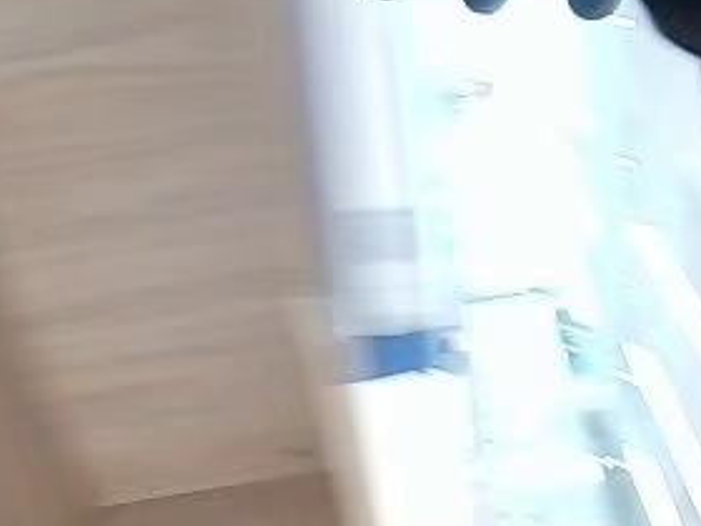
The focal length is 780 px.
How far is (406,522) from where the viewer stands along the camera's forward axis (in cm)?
26.6

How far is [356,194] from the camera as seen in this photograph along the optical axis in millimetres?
284

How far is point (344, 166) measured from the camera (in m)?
0.280

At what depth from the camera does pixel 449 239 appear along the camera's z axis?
30.7 centimetres

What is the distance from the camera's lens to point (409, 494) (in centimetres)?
26.1
